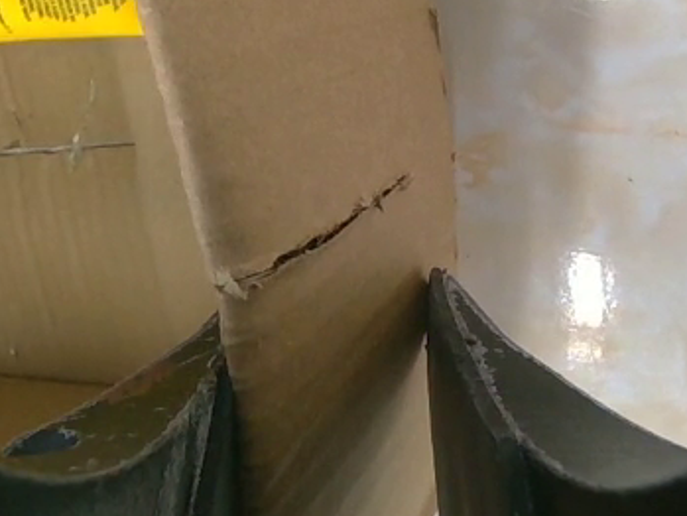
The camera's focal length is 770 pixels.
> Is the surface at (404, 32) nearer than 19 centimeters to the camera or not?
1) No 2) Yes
2
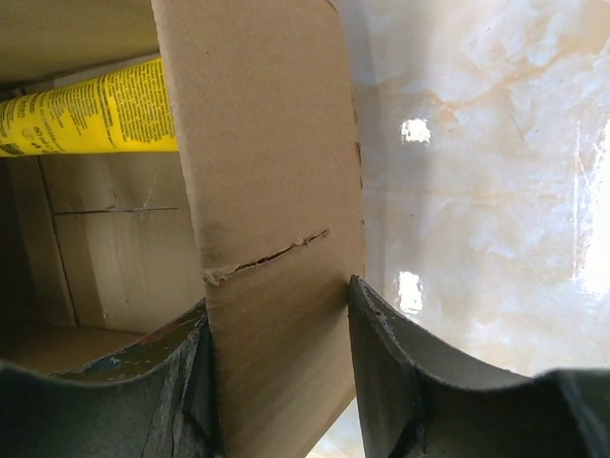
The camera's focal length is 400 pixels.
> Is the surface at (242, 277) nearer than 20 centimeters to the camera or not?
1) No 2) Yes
2
